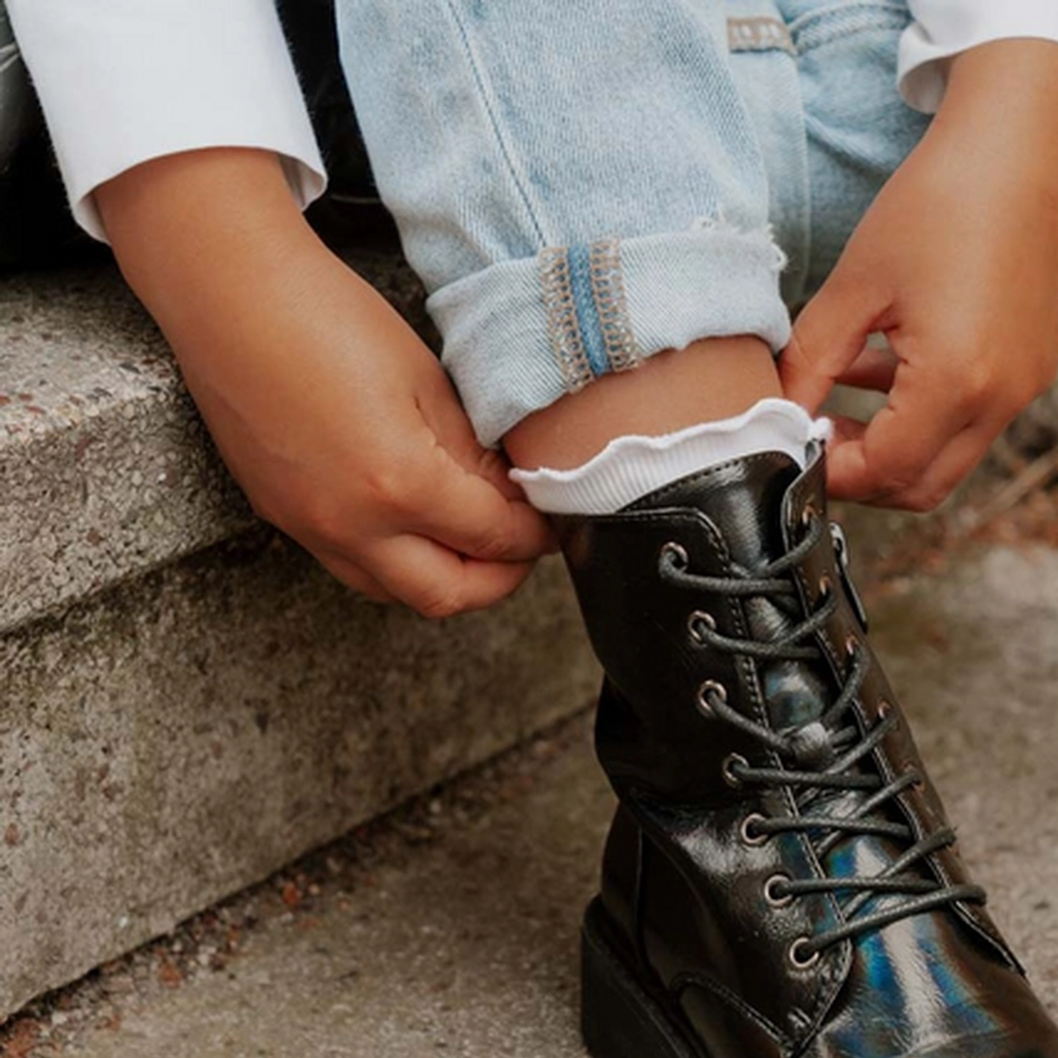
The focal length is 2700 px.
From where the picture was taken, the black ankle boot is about seven hundred sixty-two millimetres away.
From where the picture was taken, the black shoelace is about seven hundred eighty millimetres away.
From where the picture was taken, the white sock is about seven hundred sixty-three millimetres away.
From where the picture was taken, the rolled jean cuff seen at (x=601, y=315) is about seven hundred forty-eight millimetres away.
